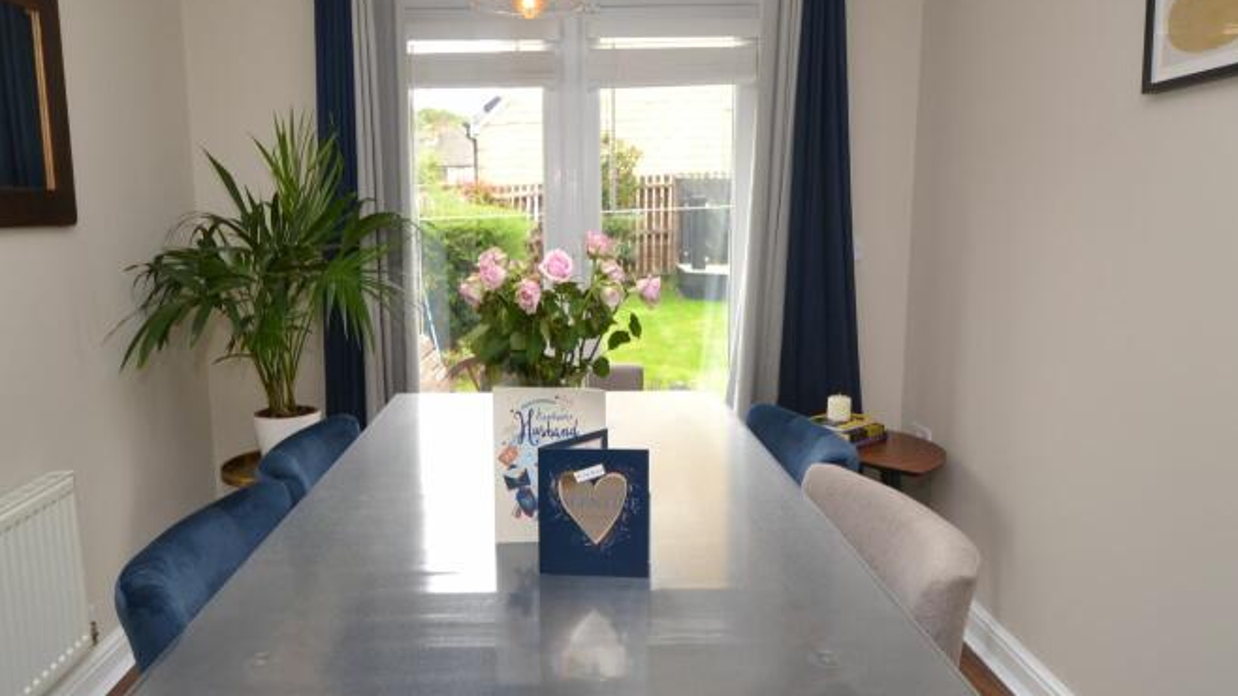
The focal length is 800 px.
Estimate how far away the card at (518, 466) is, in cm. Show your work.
Opposite edges: (536, 387), (536, 541)
Actual size ~ 25.4 cm
Size in the image = 541 - 387 = 154 px
Distance = focal length * actual size / size in the image = 800 * 25.4 / 154 = 131.9 cm
